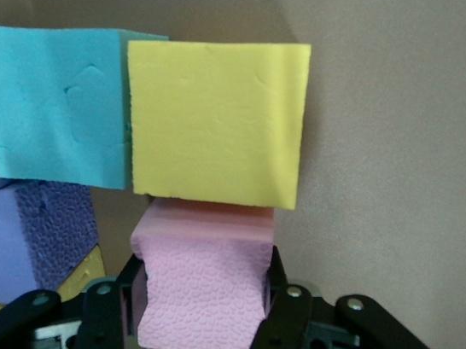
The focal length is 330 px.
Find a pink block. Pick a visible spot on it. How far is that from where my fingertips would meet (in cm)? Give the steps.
Where the fingertips would meet: pixel (208, 272), depth ≈ 16.4 cm
Pink block: pixel (202, 280), depth ≈ 13.0 cm
Ahead = object depth - fingertip depth = 13.0 - 16.4 = -3.4 cm
Right of the fingertips ≈ 0.0 cm
Down from the fingertips ≈ -1.0 cm
Total distance = √(ahead² + right² + down²) = √((-3.4)² + 0.0² + (-1.0)²) = 3.5 cm
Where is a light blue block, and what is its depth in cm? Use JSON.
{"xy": [55, 109], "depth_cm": 12.6}
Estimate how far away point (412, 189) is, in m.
0.17
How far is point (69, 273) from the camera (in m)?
0.18
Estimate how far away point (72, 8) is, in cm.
17.3
